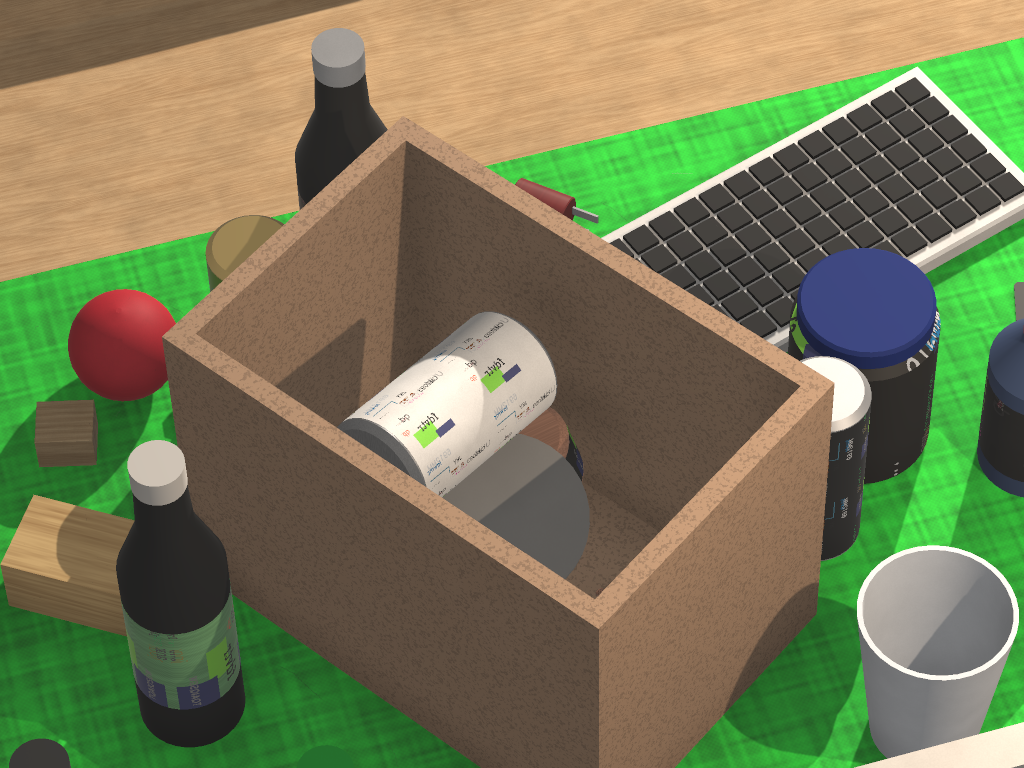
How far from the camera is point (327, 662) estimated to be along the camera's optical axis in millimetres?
2256

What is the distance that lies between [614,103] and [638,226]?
50.45 inches

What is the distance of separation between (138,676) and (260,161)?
1.52 meters

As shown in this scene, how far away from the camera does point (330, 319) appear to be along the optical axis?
7.354 feet

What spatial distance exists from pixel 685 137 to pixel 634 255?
112 millimetres

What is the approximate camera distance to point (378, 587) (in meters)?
2.15

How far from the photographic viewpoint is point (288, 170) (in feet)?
11.99

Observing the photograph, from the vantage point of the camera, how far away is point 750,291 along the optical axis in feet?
7.85

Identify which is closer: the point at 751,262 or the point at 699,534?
the point at 699,534

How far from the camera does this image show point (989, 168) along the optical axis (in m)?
2.45

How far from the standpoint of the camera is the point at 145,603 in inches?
83.24

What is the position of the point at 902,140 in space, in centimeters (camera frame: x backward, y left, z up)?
(-246.6, -24.3, 15.2)

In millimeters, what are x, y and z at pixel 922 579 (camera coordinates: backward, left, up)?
(-2174, -226, -107)

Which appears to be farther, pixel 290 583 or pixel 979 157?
pixel 979 157

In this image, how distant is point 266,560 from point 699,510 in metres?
0.29

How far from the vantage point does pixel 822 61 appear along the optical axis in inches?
146.67

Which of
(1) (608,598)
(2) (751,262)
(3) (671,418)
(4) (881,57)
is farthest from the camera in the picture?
(4) (881,57)
